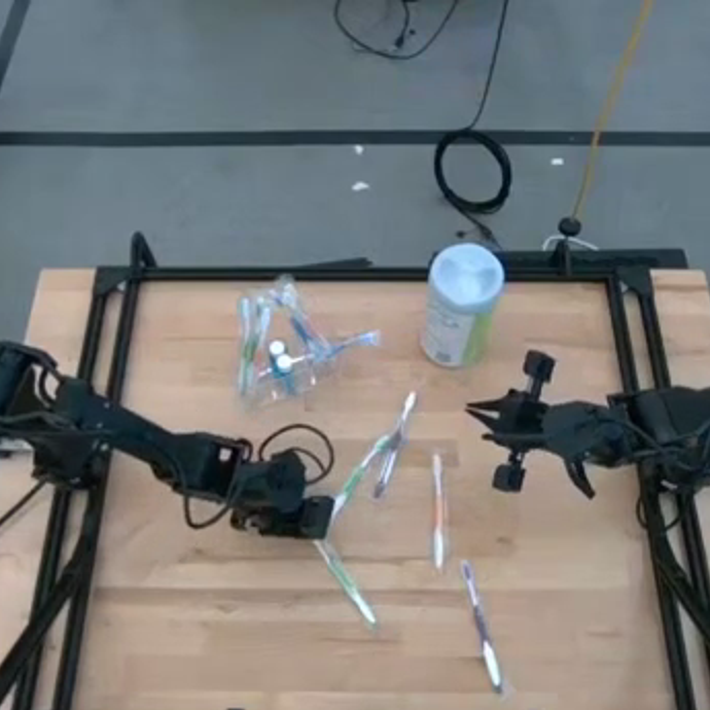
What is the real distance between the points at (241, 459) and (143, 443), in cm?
13.4
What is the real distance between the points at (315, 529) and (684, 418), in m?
0.471
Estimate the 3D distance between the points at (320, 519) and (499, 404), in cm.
28.3
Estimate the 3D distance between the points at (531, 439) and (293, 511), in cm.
35.2
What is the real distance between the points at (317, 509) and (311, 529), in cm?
2.9
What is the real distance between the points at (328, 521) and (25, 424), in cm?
39.7
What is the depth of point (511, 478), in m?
0.799
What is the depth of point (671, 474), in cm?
91.7
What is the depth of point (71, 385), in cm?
69.4
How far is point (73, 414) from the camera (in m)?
0.686
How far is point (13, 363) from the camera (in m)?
0.689
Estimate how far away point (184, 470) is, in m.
0.794
